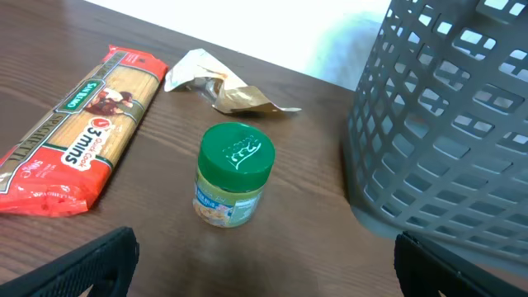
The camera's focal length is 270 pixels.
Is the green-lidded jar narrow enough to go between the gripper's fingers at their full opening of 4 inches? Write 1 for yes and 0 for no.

1

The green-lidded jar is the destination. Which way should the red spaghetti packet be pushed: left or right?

right

